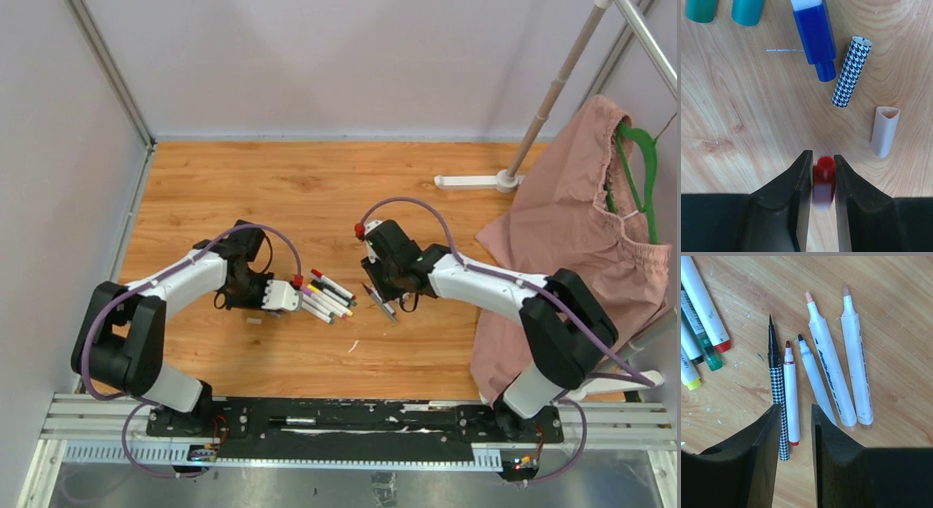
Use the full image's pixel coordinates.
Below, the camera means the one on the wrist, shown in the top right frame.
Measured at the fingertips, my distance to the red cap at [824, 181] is 25 millimetres.
